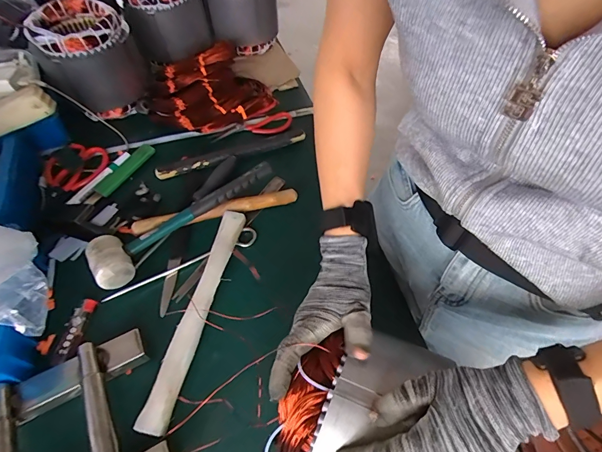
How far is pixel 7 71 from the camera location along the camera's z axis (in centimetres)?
59.5

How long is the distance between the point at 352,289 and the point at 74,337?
14.52 inches

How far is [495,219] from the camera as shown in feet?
0.857

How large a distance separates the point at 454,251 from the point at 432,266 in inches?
2.31

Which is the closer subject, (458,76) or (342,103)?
(458,76)

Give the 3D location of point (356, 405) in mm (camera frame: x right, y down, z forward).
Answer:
(47, 149, 301)

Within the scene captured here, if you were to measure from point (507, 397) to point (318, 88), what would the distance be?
327 millimetres

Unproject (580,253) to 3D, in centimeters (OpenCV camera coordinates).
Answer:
(20.4, 2.0, 24.8)

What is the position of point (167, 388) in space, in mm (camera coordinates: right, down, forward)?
(-153, 189, 443)

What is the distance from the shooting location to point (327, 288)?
0.370 metres

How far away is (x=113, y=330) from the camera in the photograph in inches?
19.43

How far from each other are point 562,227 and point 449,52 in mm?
148

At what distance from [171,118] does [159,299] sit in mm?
326

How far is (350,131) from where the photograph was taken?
15.08 inches

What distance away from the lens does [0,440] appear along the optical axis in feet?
1.318

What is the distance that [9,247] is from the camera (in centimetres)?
40.7

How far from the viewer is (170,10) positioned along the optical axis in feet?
2.305

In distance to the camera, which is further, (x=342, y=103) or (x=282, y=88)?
(x=282, y=88)

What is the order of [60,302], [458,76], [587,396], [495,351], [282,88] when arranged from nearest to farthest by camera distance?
1. [458,76]
2. [587,396]
3. [495,351]
4. [60,302]
5. [282,88]

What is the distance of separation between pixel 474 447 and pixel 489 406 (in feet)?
0.101

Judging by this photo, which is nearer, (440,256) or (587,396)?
(587,396)

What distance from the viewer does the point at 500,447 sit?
0.259m

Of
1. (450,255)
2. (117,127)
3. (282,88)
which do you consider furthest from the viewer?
(282,88)
